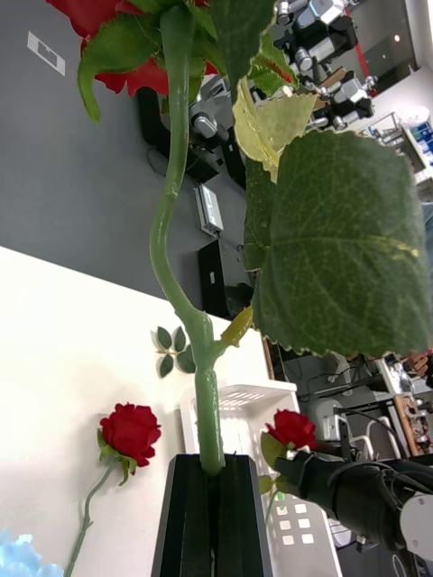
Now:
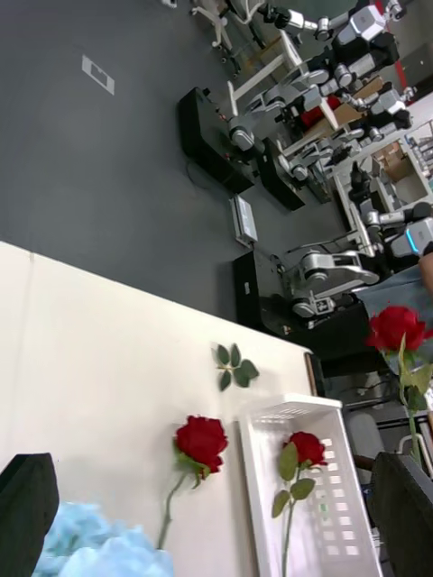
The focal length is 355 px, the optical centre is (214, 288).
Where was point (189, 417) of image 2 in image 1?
[117, 406]
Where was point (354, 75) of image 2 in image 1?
[314, 59]
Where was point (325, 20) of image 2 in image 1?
[285, 4]
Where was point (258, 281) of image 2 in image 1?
[223, 270]
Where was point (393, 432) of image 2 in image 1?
[362, 416]
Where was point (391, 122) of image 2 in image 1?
[353, 110]
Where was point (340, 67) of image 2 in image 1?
[300, 51]
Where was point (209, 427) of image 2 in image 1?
[138, 416]
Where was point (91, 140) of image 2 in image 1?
[39, 122]
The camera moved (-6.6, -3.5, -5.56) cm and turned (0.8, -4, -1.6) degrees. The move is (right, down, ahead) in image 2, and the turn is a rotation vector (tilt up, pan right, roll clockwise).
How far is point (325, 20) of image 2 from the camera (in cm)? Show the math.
Same point in image 1: (285, 4)
Lens distortion: too large to triangulate
Depth: about 242.1 cm
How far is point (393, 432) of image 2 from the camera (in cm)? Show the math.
Same point in image 1: (362, 416)
Lens distortion: small
Corrected for the turn = (362, 416) rotated by (-0.8, 4, 1.6) degrees = (389, 430)
Parallax in x = 389 - 393 = -4 px, too small to triangulate
Depth: about 289.9 cm
